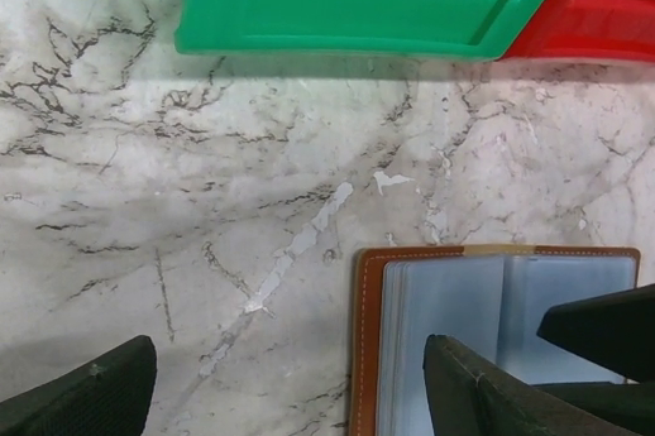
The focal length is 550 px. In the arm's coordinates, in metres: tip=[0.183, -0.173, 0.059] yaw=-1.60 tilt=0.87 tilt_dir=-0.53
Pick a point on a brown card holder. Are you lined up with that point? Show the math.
Brown card holder: pixel (372, 259)
Going straight down, the gripper lands at: (221, 313)
Gap right in the image: about 0.061 m
Gap up in the image: about 0.016 m
Image right, in the arm's axes = (cos(yaw), sin(yaw)) = (cos(-1.60), sin(-1.60)) = (-0.029, -1.000)
Image up, in the arm's axes = (-sin(yaw), cos(yaw)) = (1.000, -0.029)
Move = gap right * image right + gap up * image up = 0.061 * (-0.029, -1.000) + 0.016 * (1.000, -0.029) = (0.014, -0.061) m
Target = tip + move = (0.183, -0.173) + (0.014, -0.061) = (0.197, -0.234) m
Distance to move = sqrt(0.014^2 + (-0.061)^2) = 0.063 m
Lined up (within 0.02 m)? 0.063 >= 0.02, so no
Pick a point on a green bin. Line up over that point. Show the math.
Green bin: pixel (410, 12)
Going straight down, the gripper lands at: (221, 313)
Gap right in the image: about 0.048 m
Gap up in the image: about 0.096 m
Image right, in the arm's axes = (cos(yaw), sin(yaw)) = (cos(-1.60), sin(-1.60)) = (-0.029, -1.000)
Image up, in the arm's axes = (-sin(yaw), cos(yaw)) = (1.000, -0.029)
Move = gap right * image right + gap up * image up = 0.048 * (-0.029, -1.000) + 0.096 * (1.000, -0.029) = (0.095, -0.051) m
Target = tip + move = (0.183, -0.173) + (0.095, -0.051) = (0.278, -0.224) m
Distance to move = sqrt(0.095^2 + (-0.051)^2) = 0.108 m
Lined up already (within 0.02 m)? 0.108 >= 0.02, so no
